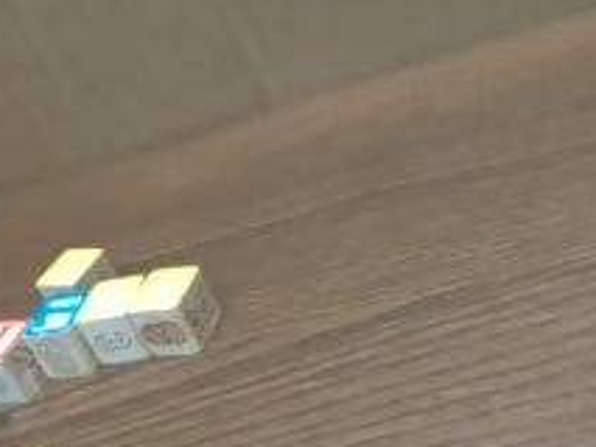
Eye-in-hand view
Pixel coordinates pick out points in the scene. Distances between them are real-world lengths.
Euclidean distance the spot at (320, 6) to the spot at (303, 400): 31.0 cm
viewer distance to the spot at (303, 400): 39.3 cm
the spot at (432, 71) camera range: 60.3 cm
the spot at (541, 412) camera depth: 34.0 cm
